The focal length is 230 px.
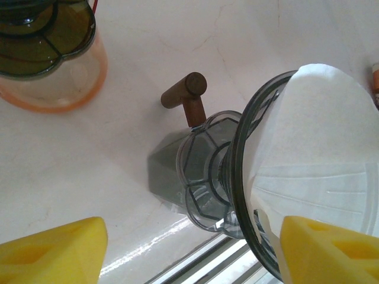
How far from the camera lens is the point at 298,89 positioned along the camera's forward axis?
0.11 m

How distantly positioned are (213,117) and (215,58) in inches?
6.06

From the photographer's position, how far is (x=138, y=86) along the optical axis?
259 mm

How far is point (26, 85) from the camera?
213mm

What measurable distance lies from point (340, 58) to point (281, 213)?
0.39 metres

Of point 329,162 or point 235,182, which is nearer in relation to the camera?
point 235,182

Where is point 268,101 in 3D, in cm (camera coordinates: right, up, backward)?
(3.6, 1.8, -10.7)

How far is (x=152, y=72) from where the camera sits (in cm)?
26.7

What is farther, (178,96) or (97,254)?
(178,96)

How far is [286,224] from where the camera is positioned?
0.292ft

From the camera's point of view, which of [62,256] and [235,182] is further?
[235,182]

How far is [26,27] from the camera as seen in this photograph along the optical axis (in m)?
0.14

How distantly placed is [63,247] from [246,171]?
0.07m

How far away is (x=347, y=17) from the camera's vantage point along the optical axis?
1.445ft

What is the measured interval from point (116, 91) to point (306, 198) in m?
0.20

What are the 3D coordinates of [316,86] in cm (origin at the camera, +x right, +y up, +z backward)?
(6.2, 2.7, -11.2)

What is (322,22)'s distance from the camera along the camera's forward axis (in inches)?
16.01
